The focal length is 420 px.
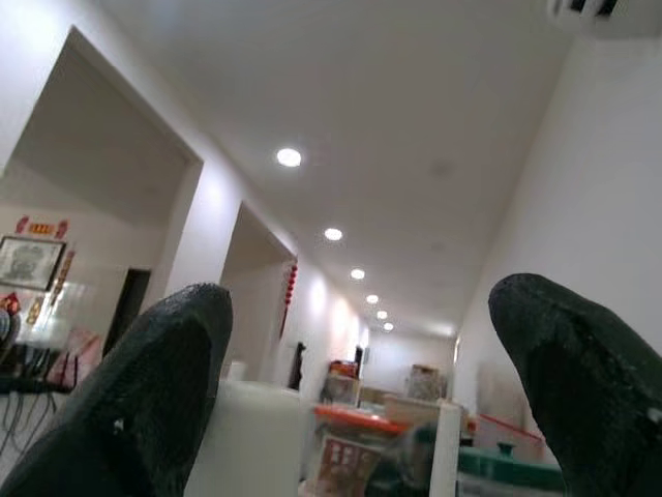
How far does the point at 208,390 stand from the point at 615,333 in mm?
75

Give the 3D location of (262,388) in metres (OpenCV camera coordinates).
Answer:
(-0.015, 0.031, 0.092)

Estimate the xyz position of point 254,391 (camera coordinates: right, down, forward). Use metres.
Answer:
(-0.016, 0.031, 0.090)

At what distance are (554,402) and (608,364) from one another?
0.051 ft

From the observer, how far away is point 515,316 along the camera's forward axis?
8.9 cm

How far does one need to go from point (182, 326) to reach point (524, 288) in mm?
70

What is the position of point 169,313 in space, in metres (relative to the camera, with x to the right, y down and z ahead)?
(-0.031, 0.013, 0.081)

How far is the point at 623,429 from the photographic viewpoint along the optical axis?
6.1 centimetres

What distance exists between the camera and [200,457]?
0.084 metres

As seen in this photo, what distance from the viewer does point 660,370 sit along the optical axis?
0.200 feet

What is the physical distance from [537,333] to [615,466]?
2.4cm

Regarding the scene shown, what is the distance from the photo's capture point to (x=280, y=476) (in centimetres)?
8.7

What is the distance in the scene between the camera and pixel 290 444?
0.090 metres

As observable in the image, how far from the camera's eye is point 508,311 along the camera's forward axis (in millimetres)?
92

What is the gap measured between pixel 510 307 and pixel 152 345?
7.3 centimetres

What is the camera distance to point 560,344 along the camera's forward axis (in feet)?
0.241

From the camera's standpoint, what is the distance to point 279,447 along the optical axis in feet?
0.290

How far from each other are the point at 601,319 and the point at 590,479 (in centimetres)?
2.6
